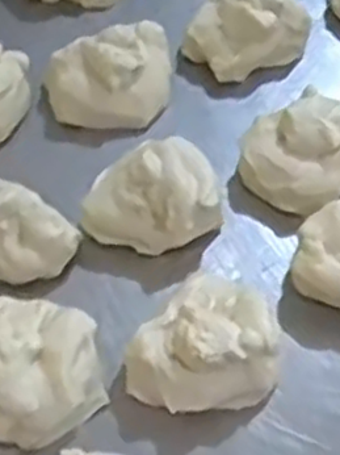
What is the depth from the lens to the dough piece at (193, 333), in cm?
60.1
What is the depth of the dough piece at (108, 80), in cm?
73.4
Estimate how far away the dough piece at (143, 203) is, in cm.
66.7
